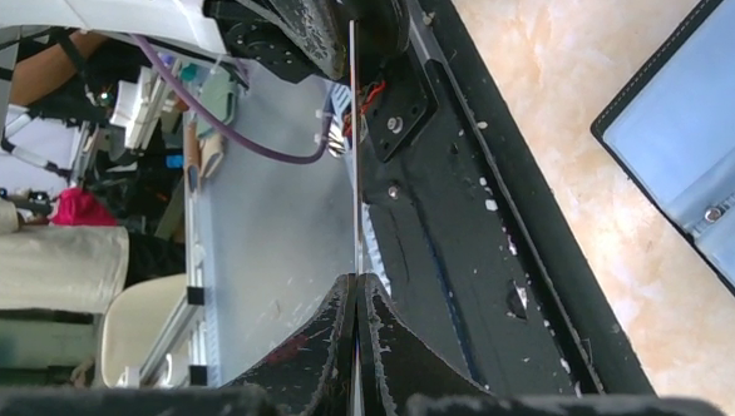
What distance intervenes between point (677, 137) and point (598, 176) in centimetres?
4.7

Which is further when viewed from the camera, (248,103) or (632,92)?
(248,103)

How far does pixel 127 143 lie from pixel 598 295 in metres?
1.344

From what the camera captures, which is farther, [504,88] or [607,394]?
[504,88]

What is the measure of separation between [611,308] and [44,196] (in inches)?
116.84

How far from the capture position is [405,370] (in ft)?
0.270

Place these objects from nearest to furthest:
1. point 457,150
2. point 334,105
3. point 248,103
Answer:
point 457,150 < point 334,105 < point 248,103

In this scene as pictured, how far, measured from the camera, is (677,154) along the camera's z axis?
24.0 cm

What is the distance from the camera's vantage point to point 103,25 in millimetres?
403

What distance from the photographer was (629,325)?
0.253 metres

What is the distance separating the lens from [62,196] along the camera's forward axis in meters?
2.550

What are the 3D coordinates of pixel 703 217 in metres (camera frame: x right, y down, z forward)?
(0.143, 0.004, 0.227)

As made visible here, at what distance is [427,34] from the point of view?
44.4 centimetres

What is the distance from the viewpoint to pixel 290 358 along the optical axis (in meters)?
0.088

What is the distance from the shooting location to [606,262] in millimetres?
269

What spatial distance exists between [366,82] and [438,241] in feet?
0.540

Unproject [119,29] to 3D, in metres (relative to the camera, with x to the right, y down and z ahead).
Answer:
(-0.185, -0.133, 0.404)

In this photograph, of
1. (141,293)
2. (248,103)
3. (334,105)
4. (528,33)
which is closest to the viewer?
(528,33)

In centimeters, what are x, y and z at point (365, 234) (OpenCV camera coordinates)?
(-0.1, 2.2, 45.1)

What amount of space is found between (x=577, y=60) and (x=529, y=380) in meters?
0.181

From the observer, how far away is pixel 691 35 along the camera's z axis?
0.244 m

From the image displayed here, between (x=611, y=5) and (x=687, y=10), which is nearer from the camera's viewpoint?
(x=687, y=10)

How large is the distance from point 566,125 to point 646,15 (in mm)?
68
